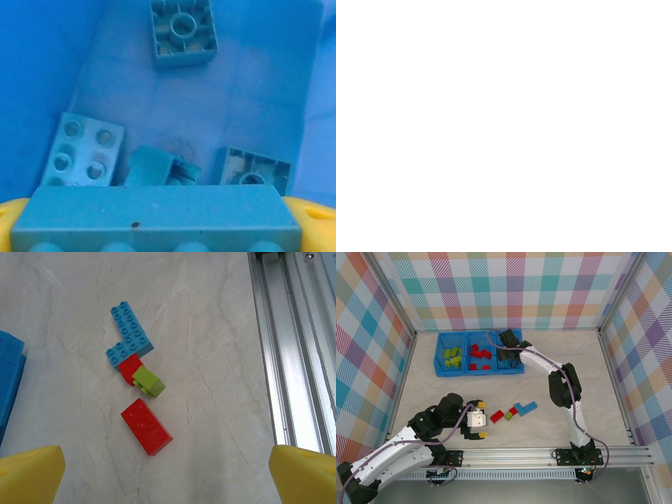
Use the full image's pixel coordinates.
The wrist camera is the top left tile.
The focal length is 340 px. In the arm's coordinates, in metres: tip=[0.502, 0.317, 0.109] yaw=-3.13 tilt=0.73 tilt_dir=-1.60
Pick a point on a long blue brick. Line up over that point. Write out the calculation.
Long blue brick: at (155, 227)
Spot straight below the gripper: (154, 217)
Offset right in the picture ≈ -0.001 m
Offset up in the picture ≈ 0.000 m
Picture right, in the arm's axes = (cos(yaw), sin(yaw)) = (cos(-3.13), sin(-3.13)) = (-1.000, -0.012)
Picture up, in the arm's axes = (-sin(yaw), cos(yaw)) = (0.012, -1.000)
Move = offset right × picture right + offset up × picture up = -0.001 × (-1.000, -0.012) + 0.000 × (0.012, -1.000) = (0.001, 0.000) m
New position = tip + move = (0.502, 0.317) + (0.001, 0.000) = (0.503, 0.317) m
Length of the move = √(0.001² + 0.000²) = 0.001 m
Lined up to begin with (within 0.02 m)? 0.001 < 0.02, so yes
